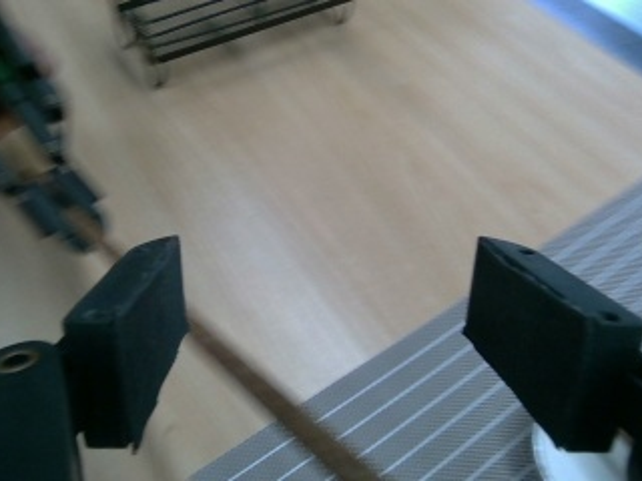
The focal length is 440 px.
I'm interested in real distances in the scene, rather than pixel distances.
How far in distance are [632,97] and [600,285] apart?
8.64 inches

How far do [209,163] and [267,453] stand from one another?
20.0 cm

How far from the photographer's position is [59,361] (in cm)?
6.2

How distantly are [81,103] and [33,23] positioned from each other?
126mm

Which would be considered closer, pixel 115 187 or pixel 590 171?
pixel 115 187

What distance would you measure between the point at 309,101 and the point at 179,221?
0.504 feet

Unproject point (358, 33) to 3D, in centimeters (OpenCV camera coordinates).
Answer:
(3.5, -20.0, 42.1)

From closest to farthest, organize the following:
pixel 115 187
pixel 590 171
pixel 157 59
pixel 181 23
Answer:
pixel 115 187, pixel 157 59, pixel 590 171, pixel 181 23

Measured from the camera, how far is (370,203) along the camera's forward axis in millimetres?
312

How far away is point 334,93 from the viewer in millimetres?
372

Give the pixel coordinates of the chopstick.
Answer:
(265,393)

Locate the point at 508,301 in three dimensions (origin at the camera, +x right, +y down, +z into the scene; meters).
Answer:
(0.037, 0.012, 0.090)

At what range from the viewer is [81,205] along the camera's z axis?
7.60 inches

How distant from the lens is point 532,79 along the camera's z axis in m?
0.410

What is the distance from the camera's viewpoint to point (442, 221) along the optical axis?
311 millimetres

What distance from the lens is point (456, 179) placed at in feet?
1.093

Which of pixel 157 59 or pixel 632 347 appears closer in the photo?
pixel 632 347

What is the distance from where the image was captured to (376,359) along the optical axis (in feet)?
0.829
